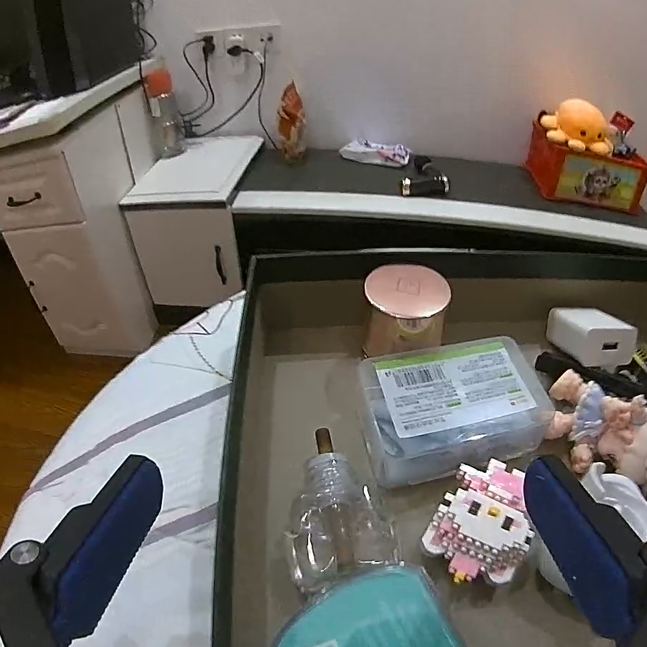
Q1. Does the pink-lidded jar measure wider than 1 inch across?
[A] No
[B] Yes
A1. B

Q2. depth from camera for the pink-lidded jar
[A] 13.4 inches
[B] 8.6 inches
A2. B

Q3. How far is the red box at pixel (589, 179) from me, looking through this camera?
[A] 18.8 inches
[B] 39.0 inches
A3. B

